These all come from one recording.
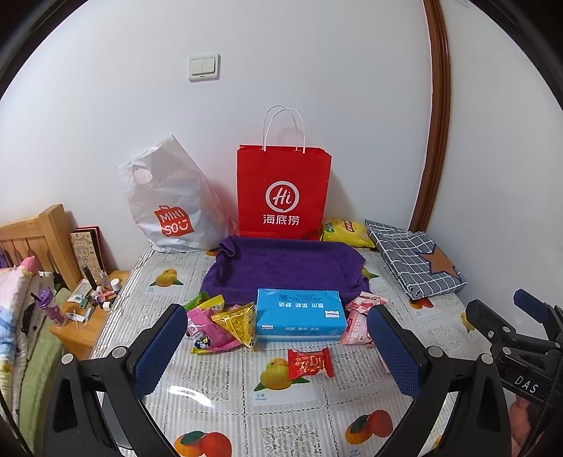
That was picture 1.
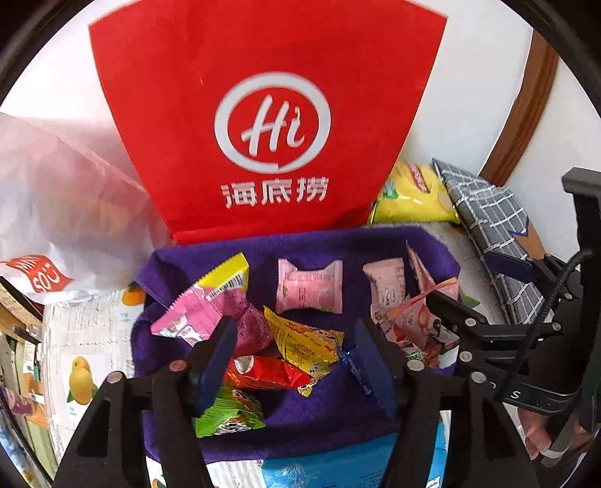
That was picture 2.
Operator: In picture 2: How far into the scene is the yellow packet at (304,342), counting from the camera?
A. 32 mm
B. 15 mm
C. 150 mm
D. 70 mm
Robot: C
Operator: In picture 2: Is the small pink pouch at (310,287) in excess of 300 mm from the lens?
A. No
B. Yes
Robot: A
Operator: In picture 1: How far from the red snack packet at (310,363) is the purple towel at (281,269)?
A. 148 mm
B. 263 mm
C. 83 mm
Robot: B
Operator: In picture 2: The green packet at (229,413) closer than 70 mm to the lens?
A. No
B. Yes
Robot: A
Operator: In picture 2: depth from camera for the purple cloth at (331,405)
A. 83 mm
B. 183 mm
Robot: B
